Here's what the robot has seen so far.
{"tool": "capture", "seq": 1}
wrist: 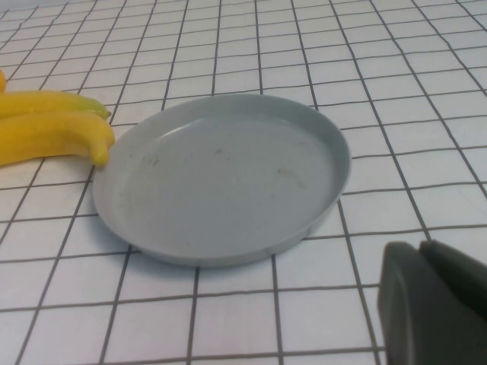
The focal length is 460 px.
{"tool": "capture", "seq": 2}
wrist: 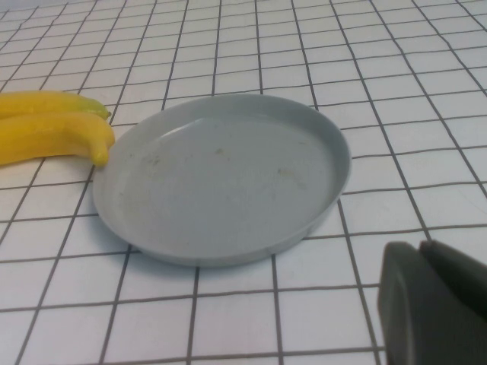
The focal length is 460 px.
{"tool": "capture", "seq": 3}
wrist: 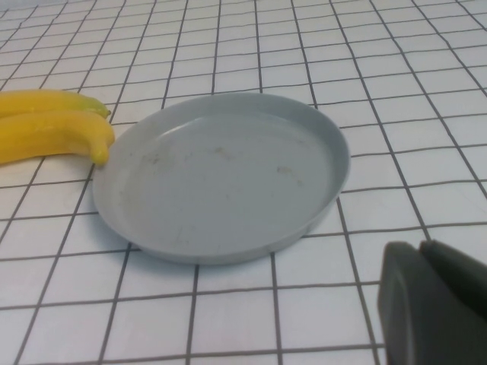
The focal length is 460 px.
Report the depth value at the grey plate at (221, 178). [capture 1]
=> around 35.7 centimetres
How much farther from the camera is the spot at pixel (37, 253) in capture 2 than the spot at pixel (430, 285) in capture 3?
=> 23.7 centimetres
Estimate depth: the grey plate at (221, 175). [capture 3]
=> around 36.0 centimetres
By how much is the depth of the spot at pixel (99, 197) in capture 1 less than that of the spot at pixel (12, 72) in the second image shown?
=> 22.8 centimetres
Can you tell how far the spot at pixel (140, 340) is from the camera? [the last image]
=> around 26.2 centimetres
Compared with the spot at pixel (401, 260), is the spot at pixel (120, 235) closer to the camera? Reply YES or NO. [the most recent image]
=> NO
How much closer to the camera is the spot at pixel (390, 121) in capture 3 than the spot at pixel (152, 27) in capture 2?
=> 22.9 centimetres
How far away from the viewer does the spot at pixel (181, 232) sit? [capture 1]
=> around 31.9 centimetres
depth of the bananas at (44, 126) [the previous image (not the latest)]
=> around 38.6 centimetres
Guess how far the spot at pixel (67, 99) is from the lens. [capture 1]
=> around 42.3 centimetres
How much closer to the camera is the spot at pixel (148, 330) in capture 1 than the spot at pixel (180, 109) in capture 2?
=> 14.7 centimetres
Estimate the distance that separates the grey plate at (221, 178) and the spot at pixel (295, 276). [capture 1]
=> around 10.8 centimetres
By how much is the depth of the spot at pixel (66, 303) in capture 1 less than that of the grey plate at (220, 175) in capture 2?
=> 7.1 centimetres
